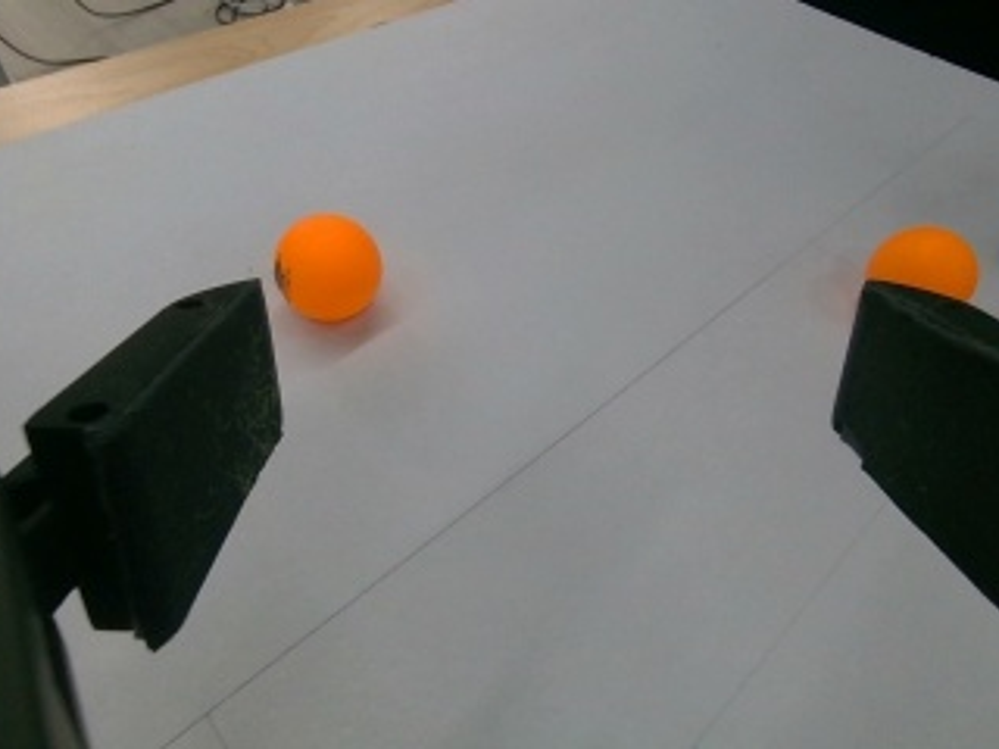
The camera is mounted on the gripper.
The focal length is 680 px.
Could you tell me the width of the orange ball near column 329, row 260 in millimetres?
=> around 37 mm
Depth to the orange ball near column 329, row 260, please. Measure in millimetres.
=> around 241 mm
